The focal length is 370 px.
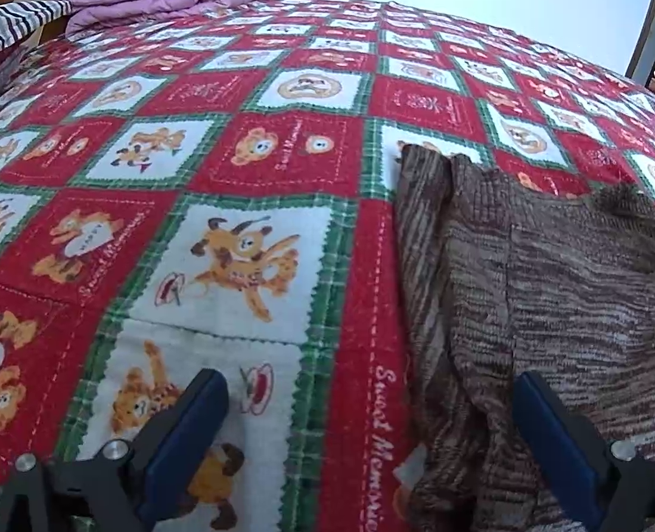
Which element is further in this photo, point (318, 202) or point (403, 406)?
point (318, 202)

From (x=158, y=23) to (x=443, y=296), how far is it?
0.758 meters

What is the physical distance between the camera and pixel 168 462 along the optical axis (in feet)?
0.229

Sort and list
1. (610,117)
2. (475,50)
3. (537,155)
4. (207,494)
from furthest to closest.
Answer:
1. (475,50)
2. (610,117)
3. (537,155)
4. (207,494)

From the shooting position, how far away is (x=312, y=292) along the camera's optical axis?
0.141m

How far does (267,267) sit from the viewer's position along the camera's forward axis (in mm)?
150

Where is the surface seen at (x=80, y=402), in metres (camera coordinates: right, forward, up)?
(-0.090, 0.102, -0.047)

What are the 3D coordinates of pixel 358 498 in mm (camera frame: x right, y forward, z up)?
(7, 90, -67)

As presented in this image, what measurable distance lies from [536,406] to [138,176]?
0.226 meters

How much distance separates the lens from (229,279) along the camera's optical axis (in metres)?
0.144

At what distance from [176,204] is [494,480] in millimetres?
184

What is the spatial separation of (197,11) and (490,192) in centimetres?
74.4

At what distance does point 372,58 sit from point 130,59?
0.306 m

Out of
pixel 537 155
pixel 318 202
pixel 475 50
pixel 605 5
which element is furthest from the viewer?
pixel 605 5

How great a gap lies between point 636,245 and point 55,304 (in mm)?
330

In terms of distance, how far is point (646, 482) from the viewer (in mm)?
43

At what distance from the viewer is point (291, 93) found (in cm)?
26.9

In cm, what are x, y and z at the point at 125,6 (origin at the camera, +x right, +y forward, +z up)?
(-47.7, 57.6, 58.0)

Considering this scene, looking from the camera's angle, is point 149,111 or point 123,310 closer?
point 123,310

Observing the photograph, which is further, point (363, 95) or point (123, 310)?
point (363, 95)

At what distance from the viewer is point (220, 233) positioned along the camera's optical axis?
163mm

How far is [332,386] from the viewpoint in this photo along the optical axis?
0.115 m

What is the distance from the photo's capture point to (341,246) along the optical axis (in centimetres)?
15.9
